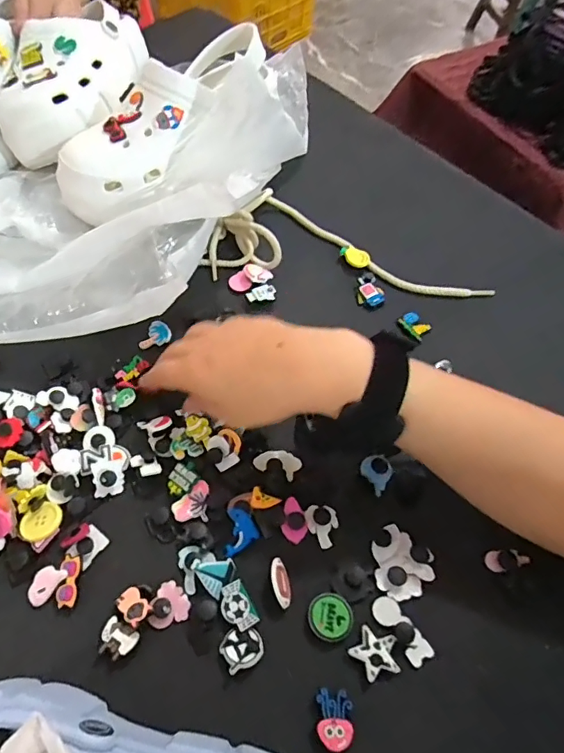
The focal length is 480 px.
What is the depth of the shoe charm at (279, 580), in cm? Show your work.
Edges: (275, 557), (286, 609)
True size: about 3.4 cm
Size in pixels = sqrt((286 - 275)^2 + (609 - 557)^2) = 53 px
Depth = focal length * true size / size in pixels = 480 * 3.4 / 53 = 30.8 cm
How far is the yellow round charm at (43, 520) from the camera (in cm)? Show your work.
Edges: (19, 534), (62, 510)
True size: about 3.5 cm
Size in pixels = sqrt((62 - 19)^2 + (534 - 510)^2) = 49 px
Depth = focal length * true size / size in pixels = 480 * 3.5 / 49 = 34.3 cm
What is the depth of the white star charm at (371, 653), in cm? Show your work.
Edges: (368, 626), (369, 682)
True size: about 3.3 cm
Size in pixels = sqrt((369 - 368)^2 + (682 - 626)^2) = 56 px
Depth = focal length * true size / size in pixels = 480 * 3.3 / 56 = 28.3 cm
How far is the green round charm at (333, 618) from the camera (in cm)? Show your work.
Edges: (330, 592), (330, 643)
True size: about 3.1 cm
Size in pixels = 643 - 592 = 51 px
Depth = focal length * true size / size in pixels = 480 * 3.1 / 51 = 29.2 cm
